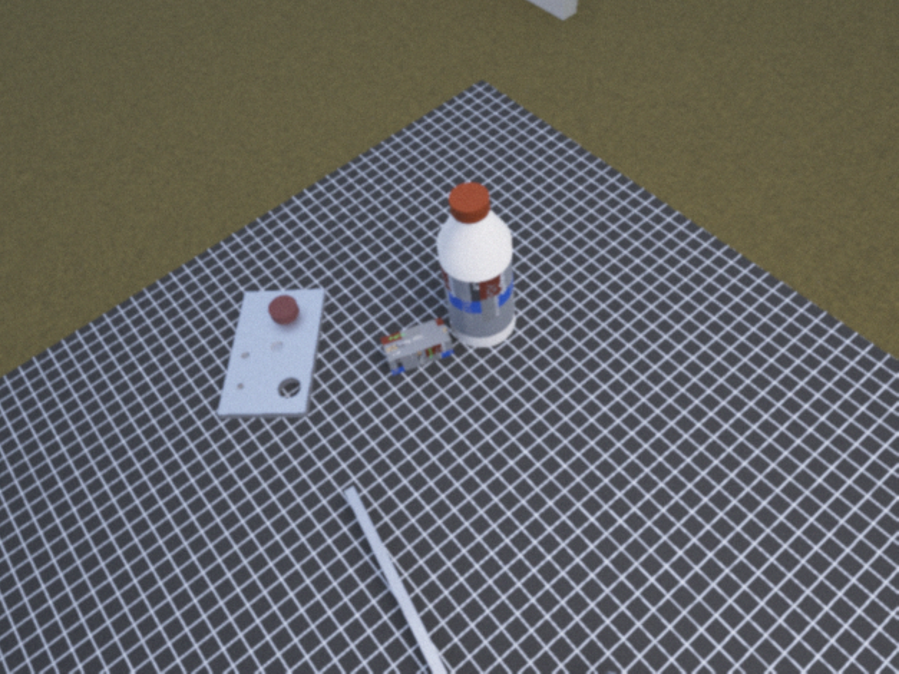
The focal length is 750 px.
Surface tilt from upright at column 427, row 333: 90 deg
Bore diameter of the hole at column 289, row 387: 2.1 cm
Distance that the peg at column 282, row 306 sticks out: 1.0 cm
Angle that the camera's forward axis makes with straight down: 34 deg
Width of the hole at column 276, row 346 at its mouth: 1.2 cm
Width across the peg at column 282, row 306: 2.7 cm
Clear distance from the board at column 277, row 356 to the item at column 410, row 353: 6.2 cm
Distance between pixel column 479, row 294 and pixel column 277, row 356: 19.9 cm
